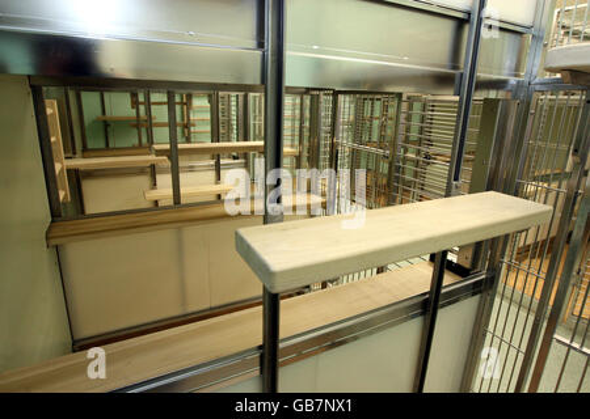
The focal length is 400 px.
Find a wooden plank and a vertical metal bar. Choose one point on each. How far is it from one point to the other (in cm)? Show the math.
Wooden plank: pixel (378, 237), depth: about 88.9 cm
Vertical metal bar: pixel (430, 320), depth: about 140.0 cm
Offset in the image plane: about 43.1 cm
Depth offset = 140.0 - 88.9 = 51.1 cm
Distance = sqrt(offset in the image plane^2 + depth offset^2) = sqrt(43.1^2 + 51.1^2) = 66.8 cm
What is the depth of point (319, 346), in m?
1.223
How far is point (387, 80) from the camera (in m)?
1.262
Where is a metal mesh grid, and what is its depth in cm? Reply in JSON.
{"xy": [367, 143], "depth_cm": 268.7}
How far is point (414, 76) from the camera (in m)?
1.319
